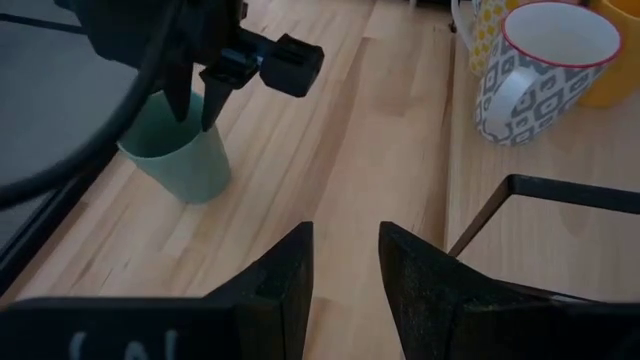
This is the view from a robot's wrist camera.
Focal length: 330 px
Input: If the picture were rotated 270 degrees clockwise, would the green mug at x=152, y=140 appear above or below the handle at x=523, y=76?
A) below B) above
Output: A) below
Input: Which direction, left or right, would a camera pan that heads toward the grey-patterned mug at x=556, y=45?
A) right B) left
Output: A) right
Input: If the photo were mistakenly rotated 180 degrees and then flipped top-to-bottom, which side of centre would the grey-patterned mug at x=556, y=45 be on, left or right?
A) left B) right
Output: A) left
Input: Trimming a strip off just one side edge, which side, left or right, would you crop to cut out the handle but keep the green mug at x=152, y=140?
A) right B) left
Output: A) right
